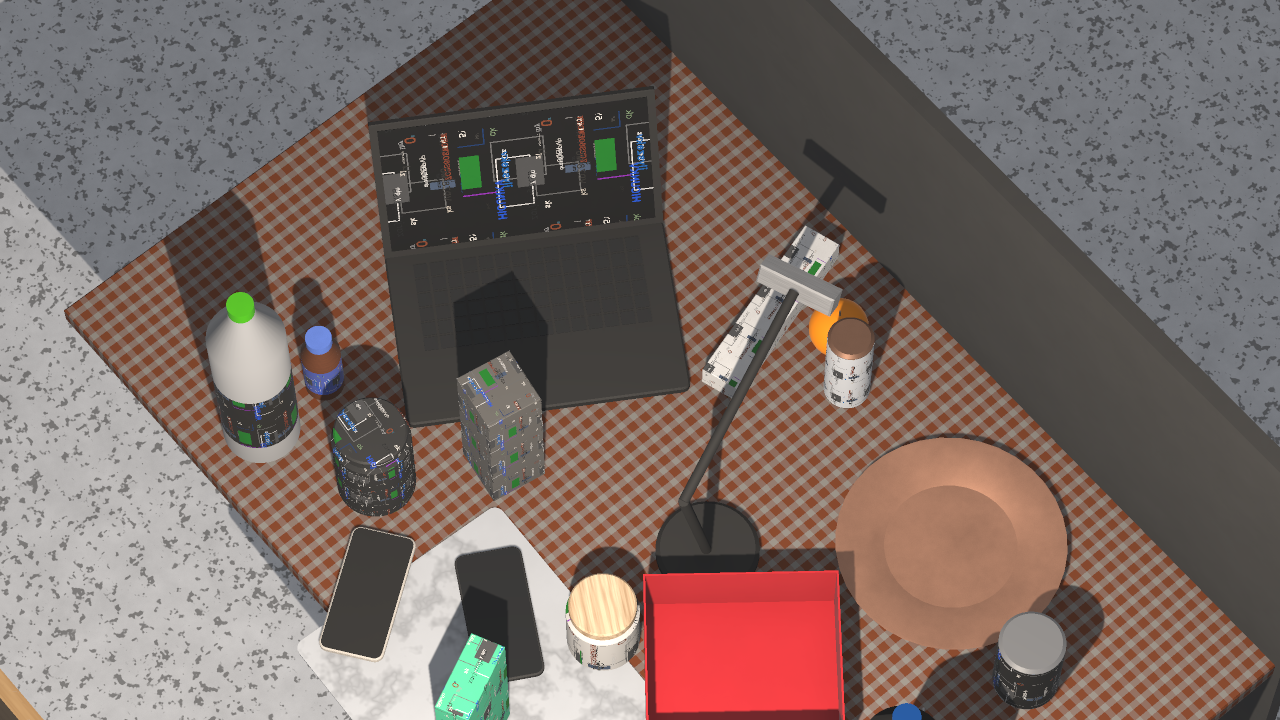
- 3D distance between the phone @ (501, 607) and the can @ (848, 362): 47 cm
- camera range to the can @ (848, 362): 511 cm
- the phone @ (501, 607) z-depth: 510 cm
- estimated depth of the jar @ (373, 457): 504 cm
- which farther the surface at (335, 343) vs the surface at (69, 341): The surface at (69, 341)
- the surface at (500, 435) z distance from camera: 503 cm
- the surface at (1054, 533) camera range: 514 cm
